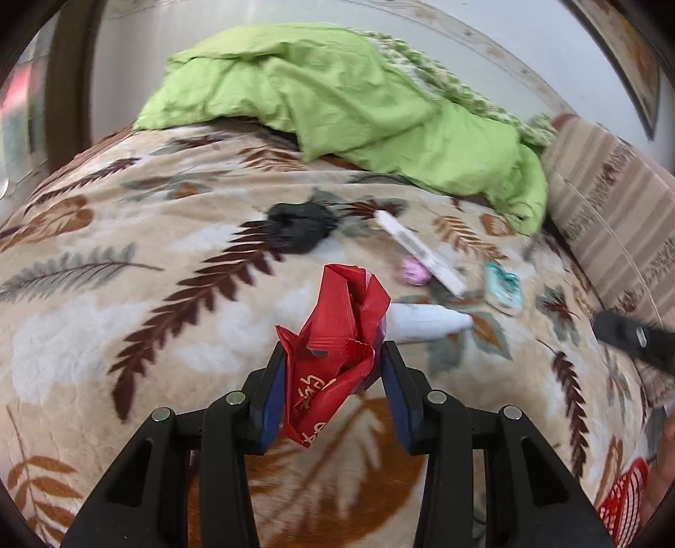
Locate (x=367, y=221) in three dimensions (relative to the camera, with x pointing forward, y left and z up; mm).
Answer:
(321, -39, 75)

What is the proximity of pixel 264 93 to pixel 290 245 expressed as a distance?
345 mm

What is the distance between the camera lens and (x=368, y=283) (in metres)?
0.126

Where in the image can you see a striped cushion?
(611,202)

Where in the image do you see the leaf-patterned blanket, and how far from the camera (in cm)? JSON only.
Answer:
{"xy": [126, 337], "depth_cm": 12.7}

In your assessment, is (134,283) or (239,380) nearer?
(239,380)

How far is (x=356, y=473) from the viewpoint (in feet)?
0.368

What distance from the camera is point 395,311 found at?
185 mm

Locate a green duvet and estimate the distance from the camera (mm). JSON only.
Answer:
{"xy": [358, 101], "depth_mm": 403}

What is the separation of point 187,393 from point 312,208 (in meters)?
0.192

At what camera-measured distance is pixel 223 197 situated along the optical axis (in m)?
0.270

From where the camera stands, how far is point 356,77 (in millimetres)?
388

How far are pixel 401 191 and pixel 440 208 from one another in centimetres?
8.0

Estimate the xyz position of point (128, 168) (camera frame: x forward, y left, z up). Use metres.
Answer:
(0.286, 0.333, 0.180)

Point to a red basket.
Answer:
(620, 506)

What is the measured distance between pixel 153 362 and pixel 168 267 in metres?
0.087

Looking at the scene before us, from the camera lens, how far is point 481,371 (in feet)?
0.625

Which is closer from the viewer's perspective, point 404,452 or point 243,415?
point 243,415

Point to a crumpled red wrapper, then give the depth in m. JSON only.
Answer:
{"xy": [337, 333], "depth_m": 0.111}

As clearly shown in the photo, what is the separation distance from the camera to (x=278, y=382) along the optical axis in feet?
0.303

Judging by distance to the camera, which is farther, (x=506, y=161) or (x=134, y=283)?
(x=506, y=161)

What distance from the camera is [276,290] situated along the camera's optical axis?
0.201 meters
